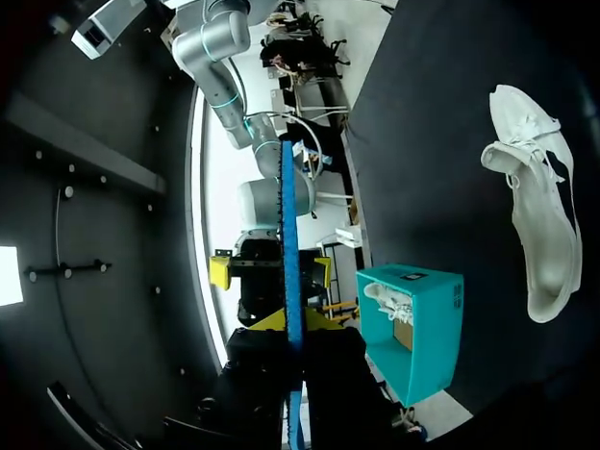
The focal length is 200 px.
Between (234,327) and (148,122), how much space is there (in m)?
3.939

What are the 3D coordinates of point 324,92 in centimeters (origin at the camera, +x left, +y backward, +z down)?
(-50.2, -348.8, -269.5)

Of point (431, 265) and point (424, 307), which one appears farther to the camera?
point (431, 265)

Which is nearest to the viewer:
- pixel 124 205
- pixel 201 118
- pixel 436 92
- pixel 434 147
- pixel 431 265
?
pixel 436 92

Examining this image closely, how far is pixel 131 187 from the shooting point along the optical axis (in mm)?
1982

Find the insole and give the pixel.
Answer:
[288, 248]

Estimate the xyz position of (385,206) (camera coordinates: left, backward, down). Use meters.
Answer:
(-0.299, -0.670, -0.067)

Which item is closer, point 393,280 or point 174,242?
point 393,280

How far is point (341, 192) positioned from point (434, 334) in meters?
3.122

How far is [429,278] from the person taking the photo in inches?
14.45

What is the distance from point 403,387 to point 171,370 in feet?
11.175

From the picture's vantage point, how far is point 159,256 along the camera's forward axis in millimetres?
2698

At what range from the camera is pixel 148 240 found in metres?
2.510

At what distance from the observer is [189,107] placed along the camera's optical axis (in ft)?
9.911

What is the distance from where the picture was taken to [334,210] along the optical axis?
326.1cm

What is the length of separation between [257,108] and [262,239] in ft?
12.802

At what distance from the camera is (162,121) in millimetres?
2898

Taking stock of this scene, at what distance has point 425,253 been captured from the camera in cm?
45.2
